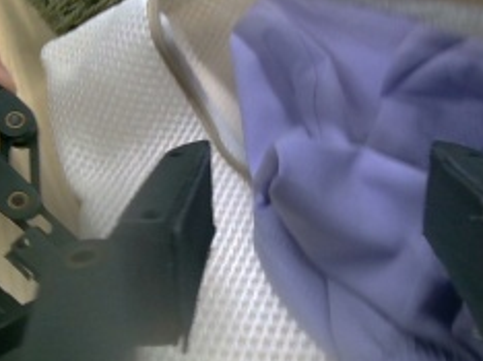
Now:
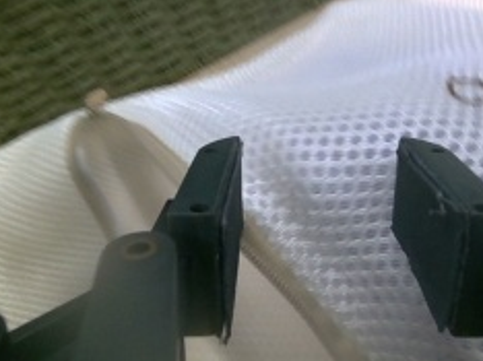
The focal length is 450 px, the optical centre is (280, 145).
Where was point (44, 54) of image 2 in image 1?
out of view
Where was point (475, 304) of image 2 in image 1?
on the gripper
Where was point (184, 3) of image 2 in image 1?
out of view
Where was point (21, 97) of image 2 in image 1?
out of view
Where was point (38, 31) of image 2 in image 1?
out of view
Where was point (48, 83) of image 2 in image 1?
out of view
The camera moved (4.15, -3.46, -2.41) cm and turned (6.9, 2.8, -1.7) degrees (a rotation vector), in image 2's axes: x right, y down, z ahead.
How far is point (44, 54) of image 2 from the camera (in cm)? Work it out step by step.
Same point in image 1: out of view, so can't triangulate
Estimated depth ≈ 26.5 cm
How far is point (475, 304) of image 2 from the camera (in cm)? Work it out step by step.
Same point in image 1: it moves with the camera, so can't triangulate
Estimated depth ≈ 7.4 cm
